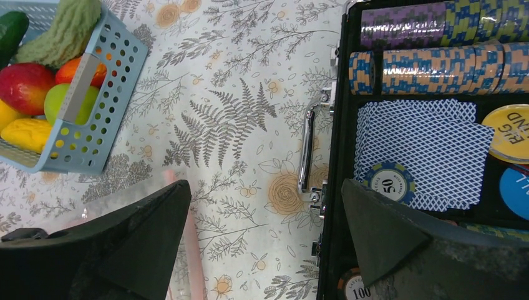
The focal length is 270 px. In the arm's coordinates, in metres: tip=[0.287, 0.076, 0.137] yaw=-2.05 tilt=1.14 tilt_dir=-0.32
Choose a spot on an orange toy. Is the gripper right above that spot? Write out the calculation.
Orange toy: pixel (65, 74)
Going straight down, the gripper lands at: (310, 201)
Offset right in the picture ≈ -0.306 m
Offset up in the picture ≈ 0.168 m
Picture right, in the arm's axes = (cos(yaw), sin(yaw)) = (cos(-2.05), sin(-2.05)) = (-0.461, -0.887)
Picture up, in the arm's axes = (-sin(yaw), cos(yaw)) = (0.887, -0.461)
Move = offset right × picture right + offset up × picture up = -0.306 × (-0.461, -0.887) + 0.168 × (0.887, -0.461) = (0.290, 0.194) m
Target = tip + move = (0.287, 0.076) + (0.290, 0.194) = (0.577, 0.270) m
Distance to move = √(0.290² + 0.194²) = 0.349 m
Lined up (within 0.02 m)? 0.349 ≥ 0.02, so no
